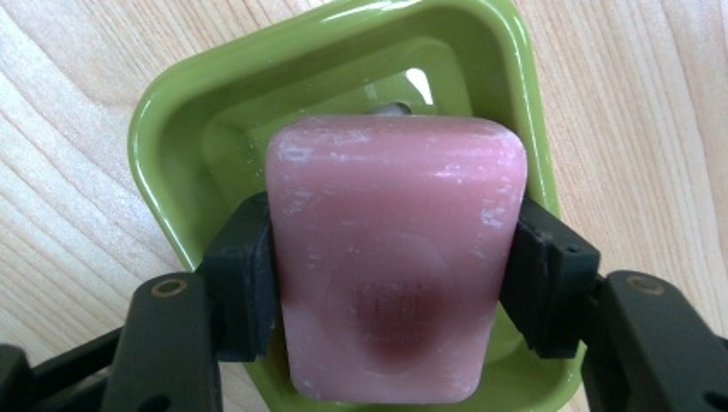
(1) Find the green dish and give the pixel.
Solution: (172, 129)
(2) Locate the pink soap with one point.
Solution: (395, 258)
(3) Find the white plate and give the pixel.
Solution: Not in frame
